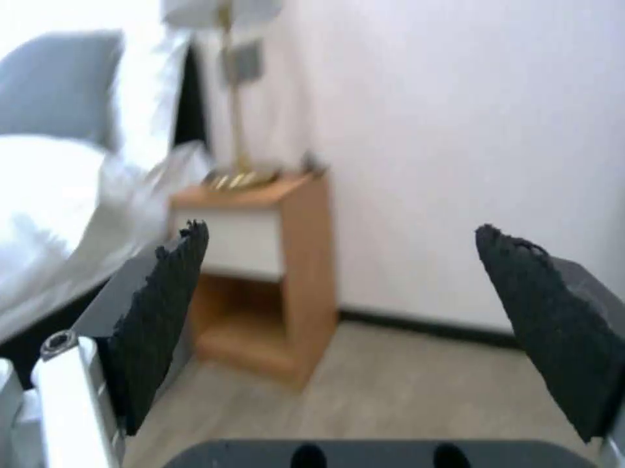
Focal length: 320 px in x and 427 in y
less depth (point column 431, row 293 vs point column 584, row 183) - Point column 584, row 183.
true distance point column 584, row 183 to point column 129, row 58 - 137 cm.
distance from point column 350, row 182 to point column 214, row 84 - 59 cm.
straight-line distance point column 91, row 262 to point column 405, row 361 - 87 cm.
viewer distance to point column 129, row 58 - 106 cm.
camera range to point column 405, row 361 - 96 cm.
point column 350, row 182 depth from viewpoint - 104 cm.
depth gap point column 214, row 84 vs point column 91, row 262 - 43 cm.
